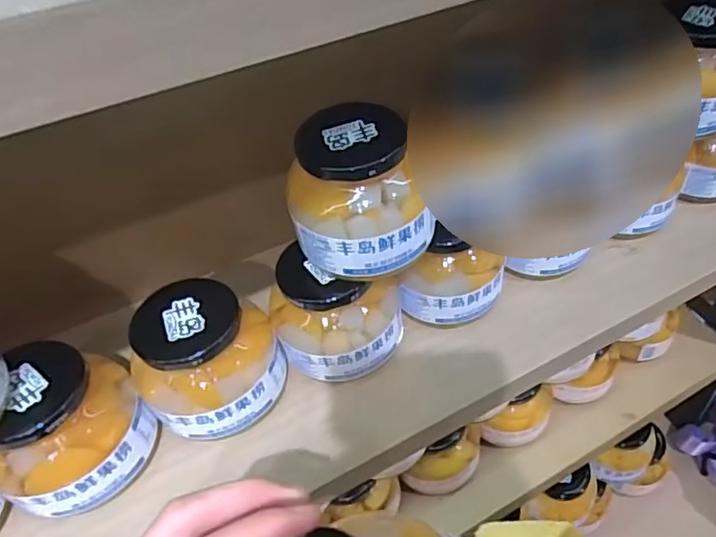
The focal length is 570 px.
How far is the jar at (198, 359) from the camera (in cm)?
37.5
